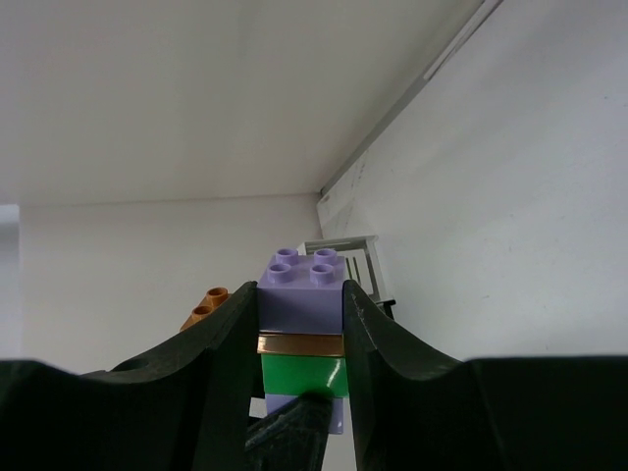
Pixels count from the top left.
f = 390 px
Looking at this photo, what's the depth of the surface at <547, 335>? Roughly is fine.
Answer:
about 0.37 metres
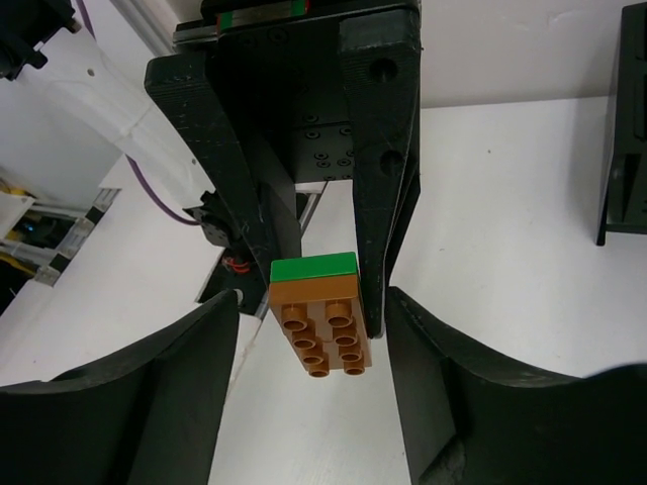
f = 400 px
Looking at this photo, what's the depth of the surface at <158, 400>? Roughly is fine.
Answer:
about 0.08 metres
